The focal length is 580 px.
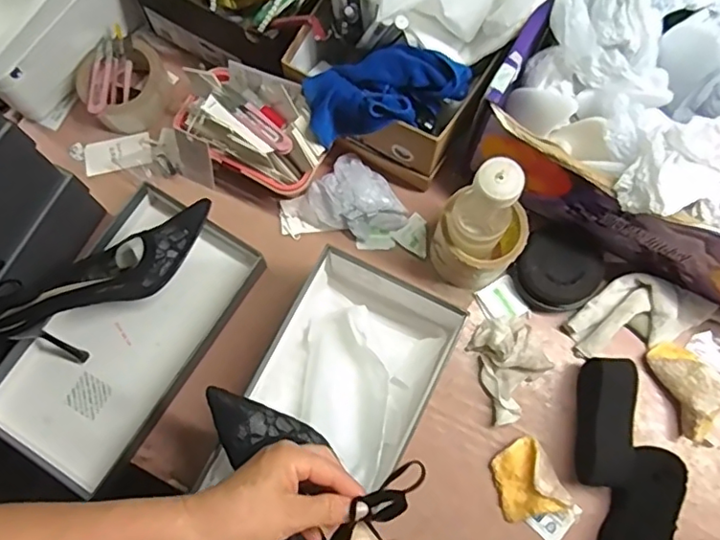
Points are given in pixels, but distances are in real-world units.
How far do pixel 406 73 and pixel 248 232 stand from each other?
24.1 cm

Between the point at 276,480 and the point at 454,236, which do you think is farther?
the point at 454,236

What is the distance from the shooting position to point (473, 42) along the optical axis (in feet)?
1.955

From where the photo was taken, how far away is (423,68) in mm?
577

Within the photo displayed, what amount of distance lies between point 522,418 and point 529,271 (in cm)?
15.8

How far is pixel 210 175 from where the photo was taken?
2.201 ft

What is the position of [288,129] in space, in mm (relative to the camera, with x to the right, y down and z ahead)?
(-74, -143, 605)

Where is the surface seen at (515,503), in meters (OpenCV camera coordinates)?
(0.158, 0.238, 0.571)

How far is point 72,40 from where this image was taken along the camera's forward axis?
2.148 ft

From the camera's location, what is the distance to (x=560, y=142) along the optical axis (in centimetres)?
58.1

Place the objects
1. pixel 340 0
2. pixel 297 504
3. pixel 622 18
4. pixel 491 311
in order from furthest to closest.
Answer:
1. pixel 491 311
2. pixel 340 0
3. pixel 622 18
4. pixel 297 504

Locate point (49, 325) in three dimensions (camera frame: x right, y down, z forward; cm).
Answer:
(-33.1, 5.9, 60.4)

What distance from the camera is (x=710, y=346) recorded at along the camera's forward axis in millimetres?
621

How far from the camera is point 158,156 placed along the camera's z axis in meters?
0.682

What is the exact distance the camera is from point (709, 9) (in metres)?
0.571

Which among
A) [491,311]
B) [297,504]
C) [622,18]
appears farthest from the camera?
[491,311]

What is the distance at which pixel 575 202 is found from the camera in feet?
1.950

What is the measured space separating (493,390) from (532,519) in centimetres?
13.6

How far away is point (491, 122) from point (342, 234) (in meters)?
0.207

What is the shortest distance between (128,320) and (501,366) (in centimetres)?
40.9

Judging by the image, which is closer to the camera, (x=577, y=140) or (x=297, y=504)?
(x=297, y=504)

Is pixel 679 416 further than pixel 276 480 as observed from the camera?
Yes

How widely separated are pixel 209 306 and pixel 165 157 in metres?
0.188
